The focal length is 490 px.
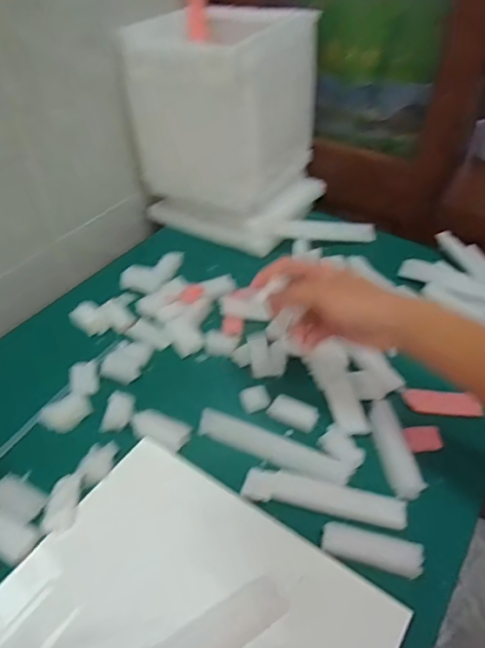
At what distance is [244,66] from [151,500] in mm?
528

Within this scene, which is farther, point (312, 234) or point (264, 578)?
point (312, 234)

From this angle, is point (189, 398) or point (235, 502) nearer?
point (235, 502)

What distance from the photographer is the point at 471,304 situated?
655mm

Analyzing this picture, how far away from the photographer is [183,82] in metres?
0.657

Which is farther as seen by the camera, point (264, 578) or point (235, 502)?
point (235, 502)

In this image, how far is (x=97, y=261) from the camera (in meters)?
0.781

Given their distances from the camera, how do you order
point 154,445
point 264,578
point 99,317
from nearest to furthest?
1. point 264,578
2. point 154,445
3. point 99,317

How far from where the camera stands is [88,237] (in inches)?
29.87

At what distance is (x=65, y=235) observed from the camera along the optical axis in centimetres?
72.7

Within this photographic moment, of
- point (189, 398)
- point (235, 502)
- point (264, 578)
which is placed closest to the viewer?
point (264, 578)

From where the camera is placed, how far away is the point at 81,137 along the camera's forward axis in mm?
704

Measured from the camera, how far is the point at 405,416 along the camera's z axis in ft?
1.729

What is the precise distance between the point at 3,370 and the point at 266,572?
0.421 m

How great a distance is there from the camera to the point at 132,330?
0.634 m

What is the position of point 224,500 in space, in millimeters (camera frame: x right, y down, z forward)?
(-17, 167, 461)

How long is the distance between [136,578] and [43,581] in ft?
0.259

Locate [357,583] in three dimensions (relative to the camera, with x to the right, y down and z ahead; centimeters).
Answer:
(9.6, 21.6, 40.8)

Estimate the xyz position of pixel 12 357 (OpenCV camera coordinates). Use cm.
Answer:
(-30.4, 4.4, 64.2)

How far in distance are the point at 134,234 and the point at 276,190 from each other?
0.253 metres

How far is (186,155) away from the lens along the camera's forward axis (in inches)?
28.62

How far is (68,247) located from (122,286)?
11.1cm

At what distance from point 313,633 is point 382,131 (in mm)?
867
